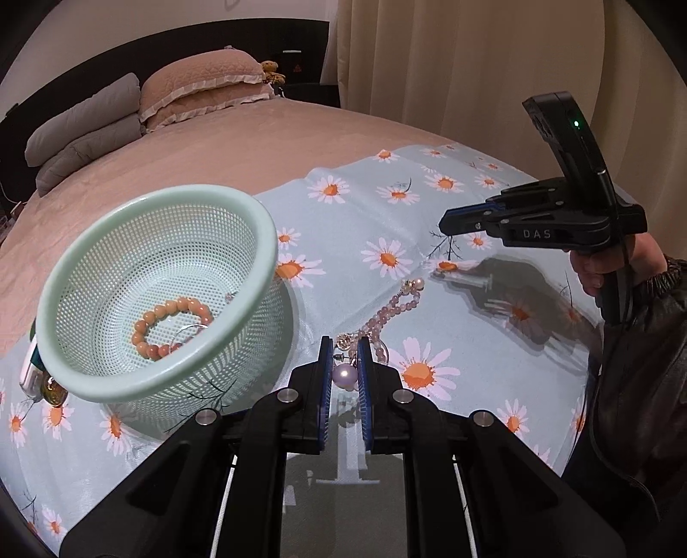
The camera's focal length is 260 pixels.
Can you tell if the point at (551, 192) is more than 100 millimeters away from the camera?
Yep.
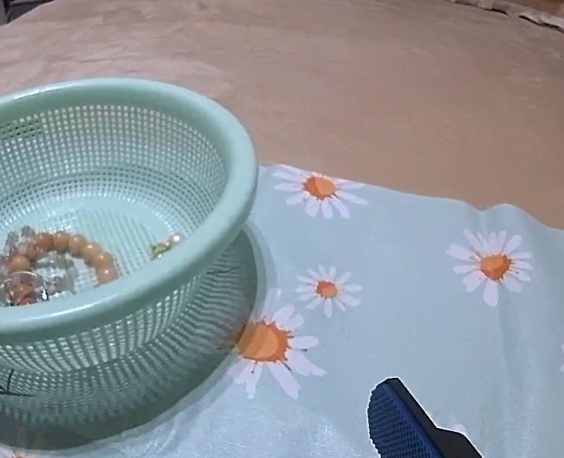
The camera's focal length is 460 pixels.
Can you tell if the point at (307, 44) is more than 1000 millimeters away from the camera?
Nope.
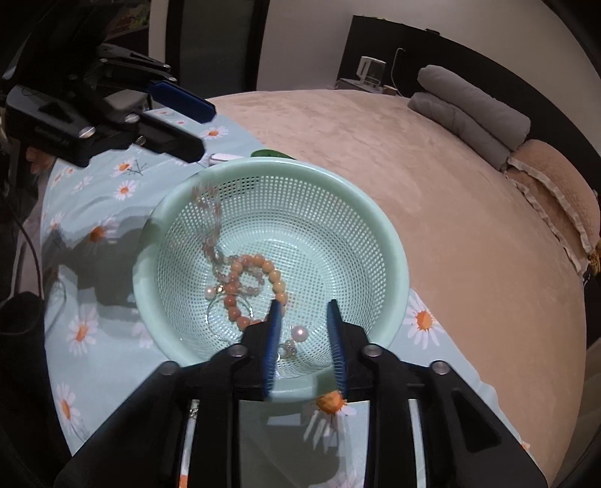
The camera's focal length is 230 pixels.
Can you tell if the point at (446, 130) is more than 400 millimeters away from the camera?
Yep.
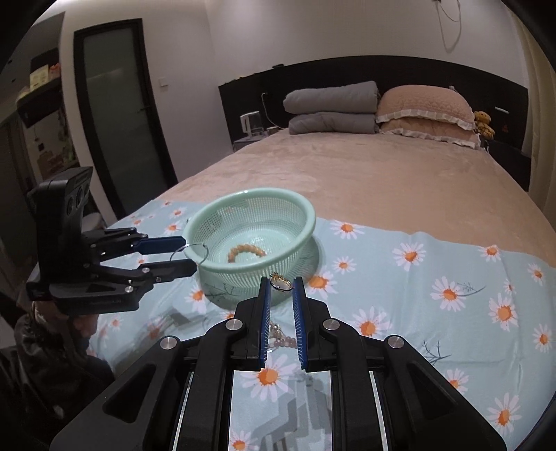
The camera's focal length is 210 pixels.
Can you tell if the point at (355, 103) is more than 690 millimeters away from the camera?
Yep.
